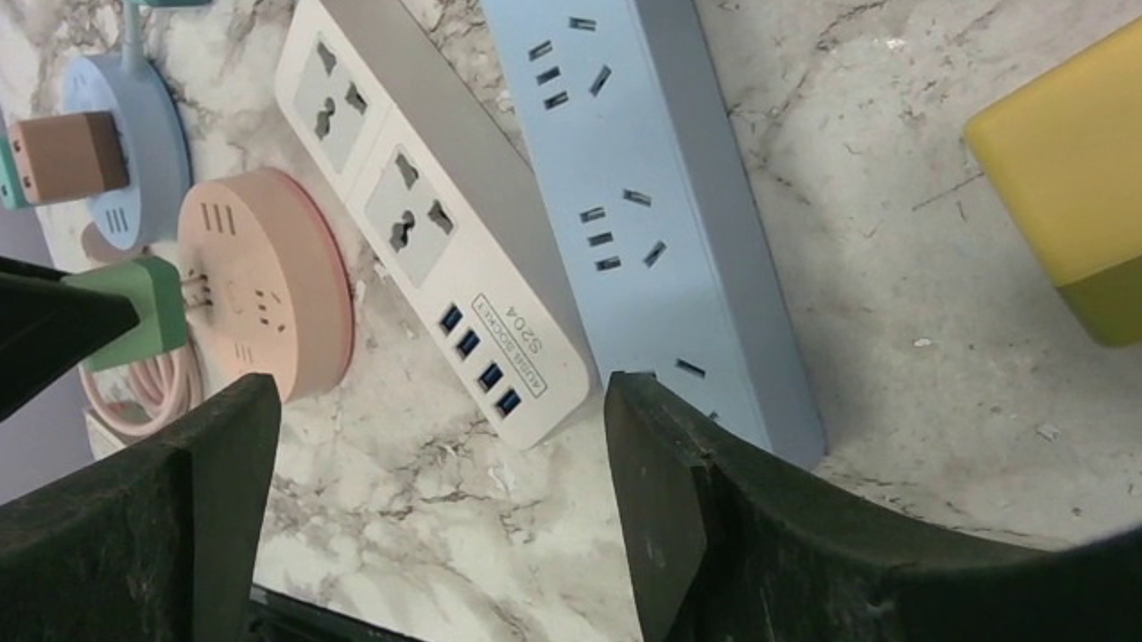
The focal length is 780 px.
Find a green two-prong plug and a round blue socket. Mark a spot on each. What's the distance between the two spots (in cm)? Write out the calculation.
Green two-prong plug: at (0, 158), depth: about 41.5 cm
Round blue socket: at (133, 212), depth: about 41.5 cm
Offset across the image: about 7.8 cm
Depth offset = 41.5 - 41.5 = 0.0 cm
Distance = sqrt(offset across the image^2 + depth offset^2) = sqrt(7.8^2 + 0.0^2) = 7.8 cm
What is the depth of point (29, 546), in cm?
7.1
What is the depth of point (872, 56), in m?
0.162
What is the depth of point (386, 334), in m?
0.324
